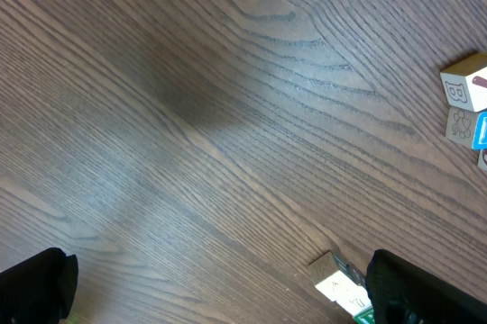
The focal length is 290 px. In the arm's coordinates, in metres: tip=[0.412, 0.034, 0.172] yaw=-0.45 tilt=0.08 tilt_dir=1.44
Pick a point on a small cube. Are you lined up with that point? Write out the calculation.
Small cube: at (471, 76)
Where the gripper would land: (214, 125)
Offset right in the image: about 0.181 m
Offset up in the image: about 0.048 m
Image right, in the arm's axes = (cos(yaw), sin(yaw)) = (cos(-0.45), sin(-0.45)) = (0.900, -0.435)
Image up, in the arm's axes = (-sin(yaw), cos(yaw)) = (0.435, 0.900)
Move = offset right * image right + offset up * image up = 0.181 * (0.900, -0.435) + 0.048 * (0.435, 0.900) = (0.184, -0.036) m
Goal = tip + move = (0.412, 0.034) + (0.184, -0.036) = (0.596, -0.002) m
Distance to move = sqrt(0.184^2 + (-0.036)^2) = 0.187 m
Lined up (within 0.02 m)? 0.187 >= 0.02, so no
